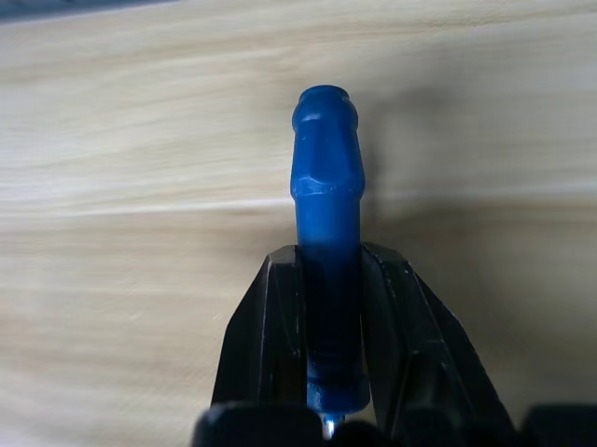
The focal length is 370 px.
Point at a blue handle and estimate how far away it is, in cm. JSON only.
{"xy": [328, 176], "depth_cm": 8.9}
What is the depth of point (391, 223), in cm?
11.7
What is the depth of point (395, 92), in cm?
13.3
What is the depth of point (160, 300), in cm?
12.7
